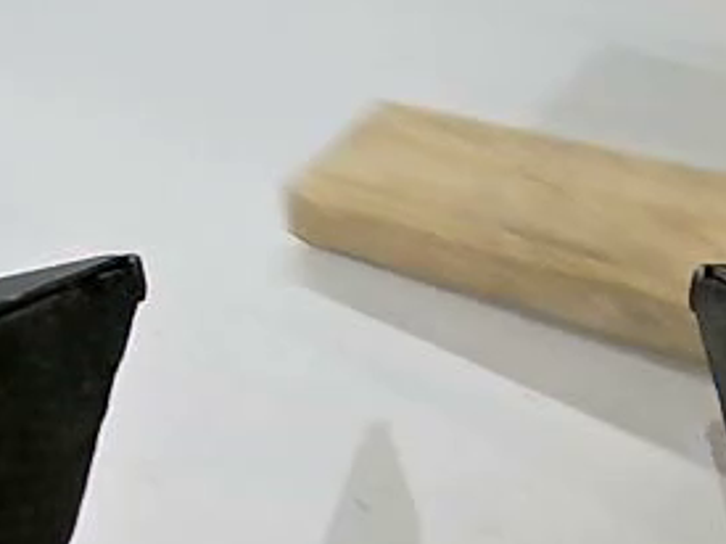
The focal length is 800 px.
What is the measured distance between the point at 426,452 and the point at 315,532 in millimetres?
24

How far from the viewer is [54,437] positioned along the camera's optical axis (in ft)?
0.276

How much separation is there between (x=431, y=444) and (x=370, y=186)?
0.056 meters

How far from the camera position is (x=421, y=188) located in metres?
0.169

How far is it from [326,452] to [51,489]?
76 millimetres

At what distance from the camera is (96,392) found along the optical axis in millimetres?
93

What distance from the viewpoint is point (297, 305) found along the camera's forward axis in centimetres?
17.4

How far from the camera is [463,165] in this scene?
0.171 meters

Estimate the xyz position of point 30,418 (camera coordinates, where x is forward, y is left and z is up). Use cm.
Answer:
(7.9, 3.1, -1.4)

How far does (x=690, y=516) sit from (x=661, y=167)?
0.068 metres

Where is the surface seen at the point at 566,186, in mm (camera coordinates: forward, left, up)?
(162, -42, 18)

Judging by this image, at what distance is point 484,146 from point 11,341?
0.117 meters

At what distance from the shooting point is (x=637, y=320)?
0.152 metres

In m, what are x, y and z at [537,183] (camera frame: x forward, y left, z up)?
(0.164, -0.037, 0.019)

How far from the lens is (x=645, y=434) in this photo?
147mm

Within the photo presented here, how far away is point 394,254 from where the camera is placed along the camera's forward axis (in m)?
0.172

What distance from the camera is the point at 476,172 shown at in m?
0.169

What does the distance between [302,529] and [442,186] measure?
0.073 m
